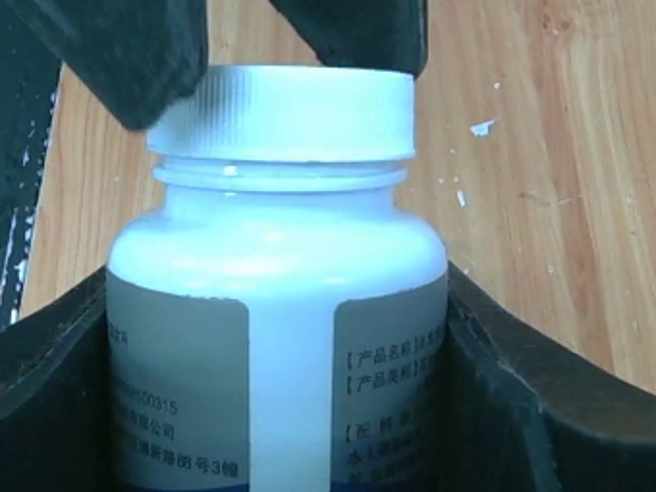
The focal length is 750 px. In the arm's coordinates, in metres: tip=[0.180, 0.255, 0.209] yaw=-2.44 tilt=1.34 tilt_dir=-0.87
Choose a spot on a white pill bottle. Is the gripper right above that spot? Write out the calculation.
White pill bottle: at (274, 371)
Spot straight below the gripper: (284, 269)
Gap right in the image ≈ 0.001 m
Gap up in the image ≈ -0.031 m
Image right, in the arm's axes = (cos(yaw), sin(yaw)) = (cos(-2.44), sin(-2.44)) = (-0.764, -0.645)
Image up, in the arm's axes = (-sin(yaw), cos(yaw)) = (0.645, -0.764)
Move = gap right * image right + gap up * image up = 0.001 * (-0.764, -0.645) + (-0.031) * (0.645, -0.764) = (-0.021, 0.023) m
New position = tip + move = (0.180, 0.255) + (-0.021, 0.023) = (0.159, 0.278) m
Distance to move = sqrt((-0.021)^2 + 0.023^2) = 0.031 m
Lined up (within 0.02 m)? 0.031 >= 0.02, so no
